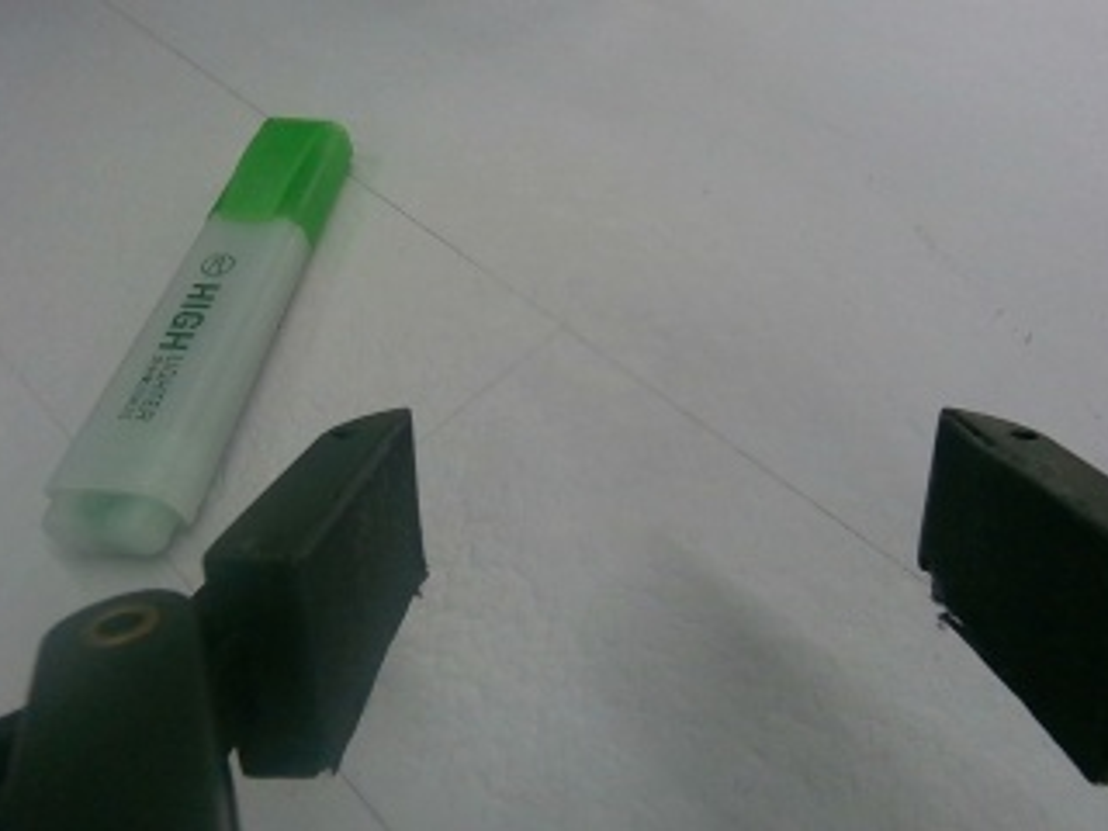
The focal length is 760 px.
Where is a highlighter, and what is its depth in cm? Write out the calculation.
Position in the image: (202, 372)
Endpoints: (155, 312), (260, 364)
Apparent span = √((260 - 155)² + (364 - 312)²) = 117 px
True span ≈ 2.4 cm
Depth = focal length × true span / apparent span = 760 × 2.4 / 117 = 15.6 cm
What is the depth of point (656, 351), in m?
0.173
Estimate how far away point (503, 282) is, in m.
0.185
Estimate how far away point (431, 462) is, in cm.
15.5
